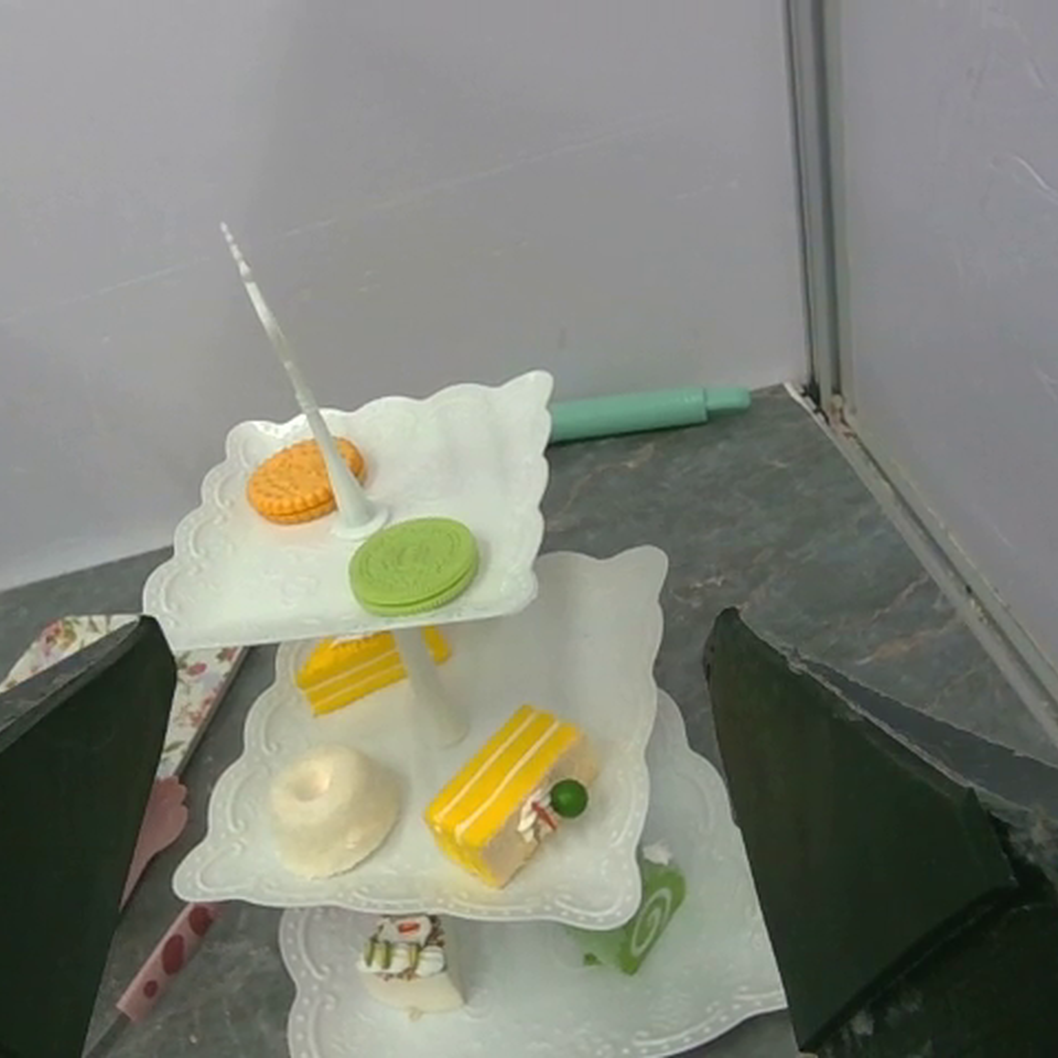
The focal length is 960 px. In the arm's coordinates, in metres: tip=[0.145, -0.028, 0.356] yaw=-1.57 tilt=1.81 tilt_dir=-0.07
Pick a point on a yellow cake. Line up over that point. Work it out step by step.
Yellow cake: at (494, 821)
Going straight down, the gripper lands: below the image
Gap right in the image ≈ -0.037 m
Gap up in the image ≈ 0.111 m
Image right, in the arm's axes = (cos(yaw), sin(yaw)) = (cos(-1.57), sin(-1.57)) = (0.001, -1.000)
Image up, in the arm's axes = (-sin(yaw), cos(yaw)) = (1.000, 0.001)
Move = gap right × image right + gap up × image up = -0.037 × (0.001, -1.000) + 0.111 × (1.000, 0.001) = (0.111, 0.037) m
New position = tip + move = (0.145, -0.028) + (0.111, 0.037) = (0.256, 0.009) m
Length of the move = √(0.111² + 0.037²) = 0.117 m
Lined up before moving (within 0.02 m)? 0.117 ≥ 0.02, so no
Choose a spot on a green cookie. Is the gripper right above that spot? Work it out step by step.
Green cookie: at (415, 560)
Going straight down, the gripper lands: below the image
Gap right in the image ≈ -0.037 m
Gap up in the image ≈ 0.144 m
Image right, in the arm's axes = (cos(yaw), sin(yaw)) = (cos(-1.57), sin(-1.57)) = (0.001, -1.000)
Image up, in the arm's axes = (-sin(yaw), cos(yaw)) = (1.000, 0.001)
Move = gap right × image right + gap up × image up = -0.037 × (0.001, -1.000) + 0.144 × (1.000, 0.001) = (0.144, 0.037) m
New position = tip + move = (0.145, -0.028) + (0.144, 0.037) = (0.289, 0.009) m
Length of the move = √(0.144² + 0.037²) = 0.149 m
Lined up (within 0.02 m)? 0.149 ≥ 0.02, so no
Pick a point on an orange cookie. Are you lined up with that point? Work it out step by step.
Orange cookie: at (292, 497)
Going straight down, the gripper lands: below the image
Gap right in the image ≈ -0.088 m
Gap up in the image ≈ 0.199 m
Image right, in the arm's axes = (cos(yaw), sin(yaw)) = (cos(-1.57), sin(-1.57)) = (0.001, -1.000)
Image up, in the arm's axes = (-sin(yaw), cos(yaw)) = (1.000, 0.001)
Move = gap right × image right + gap up × image up = -0.088 × (0.001, -1.000) + 0.199 × (1.000, 0.001) = (0.199, 0.088) m
New position = tip + move = (0.145, -0.028) + (0.199, 0.088) = (0.344, 0.060) m
Length of the move = √(0.199² + 0.088²) = 0.218 m
Lined up (within 0.02 m)? 0.218 ≥ 0.02, so no
